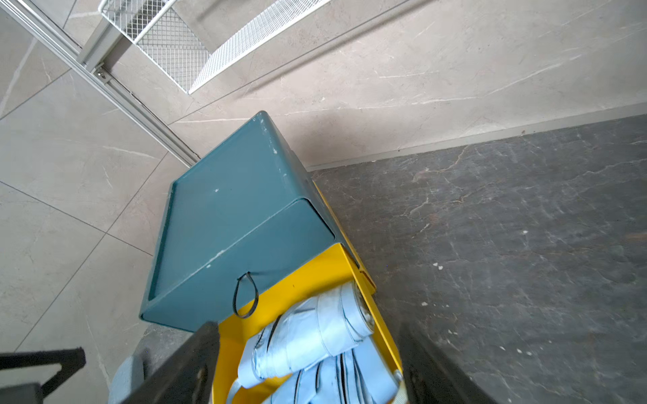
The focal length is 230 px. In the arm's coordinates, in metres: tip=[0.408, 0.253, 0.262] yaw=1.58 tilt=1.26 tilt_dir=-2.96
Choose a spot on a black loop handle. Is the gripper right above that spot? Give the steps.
Black loop handle: at (252, 309)
Where the gripper would land: (394, 380)
Offset right in the picture ~ -0.088 m
Offset up in the picture ~ 0.040 m
Picture right, in the arm's axes = (cos(yaw), sin(yaw)) = (cos(1.58), sin(1.58)) = (-0.009, 1.000)
Picture up, in the arm's axes = (-sin(yaw), cos(yaw)) = (-1.000, -0.009)
Move = offset right * picture right + offset up * picture up = -0.088 * (-0.009, 1.000) + 0.040 * (-1.000, -0.009) = (-0.039, -0.088) m
Goal = tip + move = (0.408, 0.253) + (-0.039, -0.088) = (0.369, 0.165) m
Length of the move = sqrt((-0.039)**2 + (-0.088)**2) = 0.096 m
Lined up (within 0.02 m)? 0.096 >= 0.02, so no
